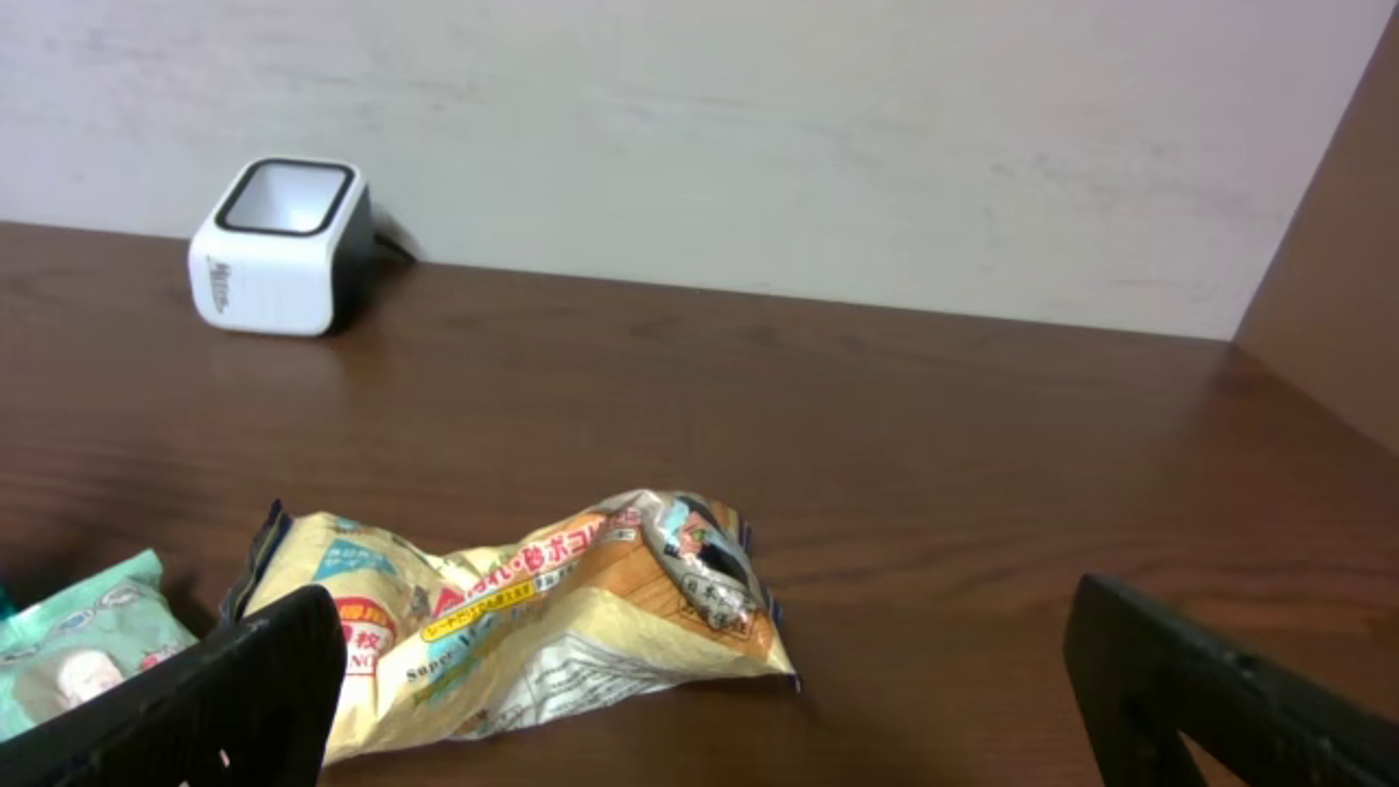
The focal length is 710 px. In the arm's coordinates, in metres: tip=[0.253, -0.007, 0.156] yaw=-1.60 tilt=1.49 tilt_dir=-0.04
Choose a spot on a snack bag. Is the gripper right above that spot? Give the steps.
Snack bag: at (525, 624)
Where the gripper would land: below the image
Error right in the image ≈ -0.045 m
Error up in the image ≈ 0.098 m
Image right, in the arm's axes = (cos(yaw), sin(yaw)) = (cos(-1.60), sin(-1.60)) = (-0.029, -1.000)
Image up, in the arm's axes = (-sin(yaw), cos(yaw)) = (1.000, -0.029)
Move = error right × image right + error up × image up = -0.045 × (-0.029, -1.000) + 0.098 × (1.000, -0.029) = (0.099, 0.042) m
Goal = tip + move = (0.253, -0.007) + (0.099, 0.042) = (0.352, 0.035) m
Distance to move = √(0.099² + 0.042²) = 0.108 m
Lined up (within 0.02 m)? 0.108 ≥ 0.02, so no
